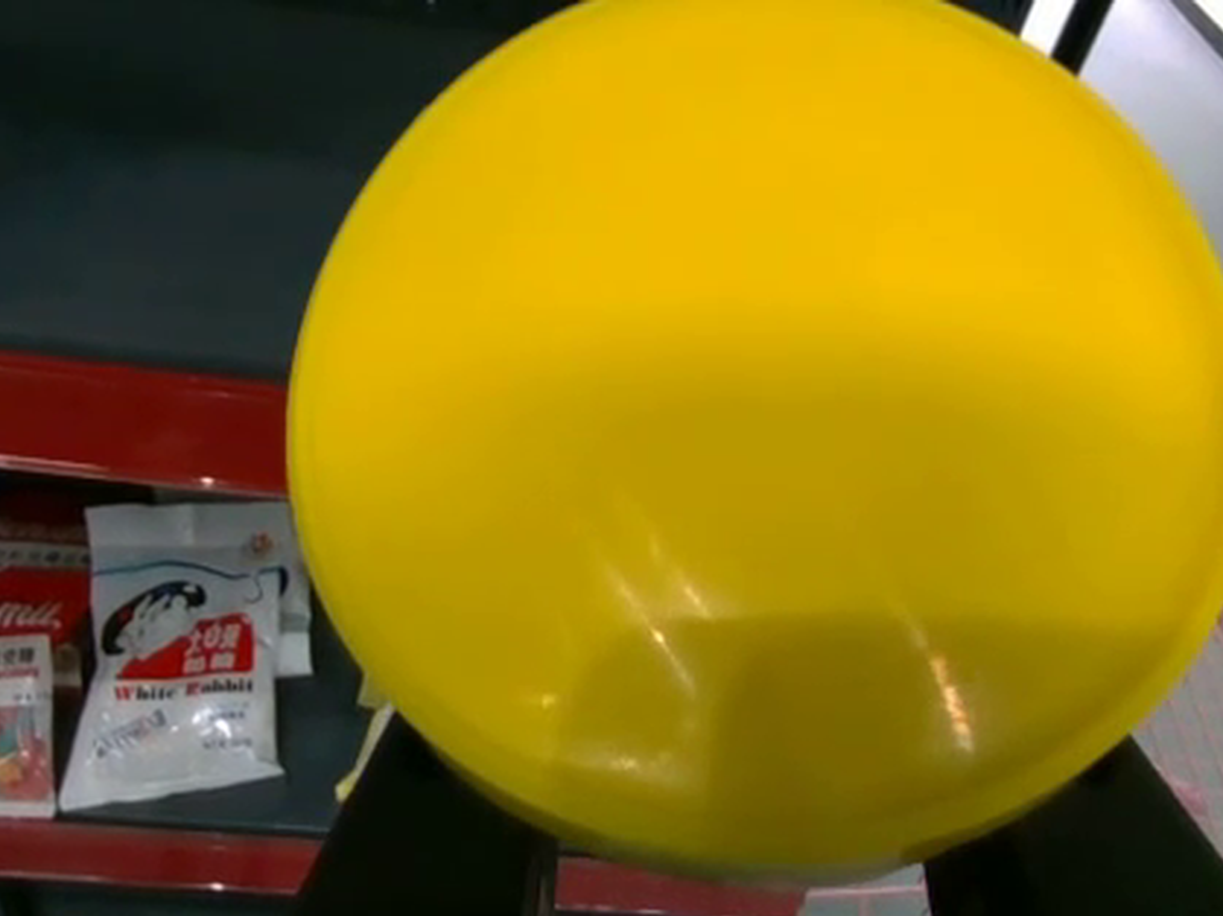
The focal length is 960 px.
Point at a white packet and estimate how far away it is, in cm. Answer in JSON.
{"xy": [176, 730], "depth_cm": 65.0}
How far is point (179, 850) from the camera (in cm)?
64.1
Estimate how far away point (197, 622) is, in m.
0.679
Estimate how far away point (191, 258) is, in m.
0.357
